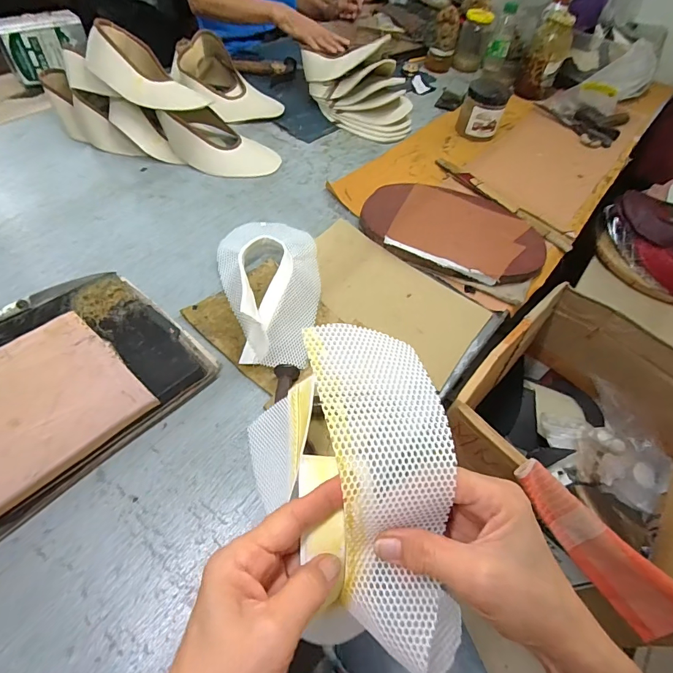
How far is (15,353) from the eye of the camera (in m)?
0.44

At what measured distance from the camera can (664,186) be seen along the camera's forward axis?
3.772 ft

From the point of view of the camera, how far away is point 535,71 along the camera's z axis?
106.4 cm

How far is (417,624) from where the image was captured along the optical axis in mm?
238

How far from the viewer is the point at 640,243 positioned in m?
1.06

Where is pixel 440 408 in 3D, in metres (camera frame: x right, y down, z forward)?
(0.066, 0.046, 0.257)

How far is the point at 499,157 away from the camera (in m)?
0.91

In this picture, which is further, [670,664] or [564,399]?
[670,664]

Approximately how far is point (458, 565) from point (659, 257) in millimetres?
1147

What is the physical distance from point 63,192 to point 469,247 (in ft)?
2.25

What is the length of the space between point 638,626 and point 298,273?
55.7cm

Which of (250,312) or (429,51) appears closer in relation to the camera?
(250,312)

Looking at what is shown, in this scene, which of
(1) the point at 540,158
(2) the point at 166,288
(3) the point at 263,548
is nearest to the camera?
(3) the point at 263,548

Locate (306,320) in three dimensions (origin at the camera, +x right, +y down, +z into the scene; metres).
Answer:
(-0.041, -0.021, 0.549)

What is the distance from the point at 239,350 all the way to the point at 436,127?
29.70 inches

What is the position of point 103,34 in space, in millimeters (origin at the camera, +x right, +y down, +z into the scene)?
(-385, -500, 666)

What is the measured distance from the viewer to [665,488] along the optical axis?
656 millimetres

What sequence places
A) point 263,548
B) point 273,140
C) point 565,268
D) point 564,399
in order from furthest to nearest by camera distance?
point 565,268, point 273,140, point 564,399, point 263,548

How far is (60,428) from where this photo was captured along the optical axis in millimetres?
402

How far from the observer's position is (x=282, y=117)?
0.90 metres

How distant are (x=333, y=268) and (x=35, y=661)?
530mm

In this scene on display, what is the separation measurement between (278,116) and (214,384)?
0.68m
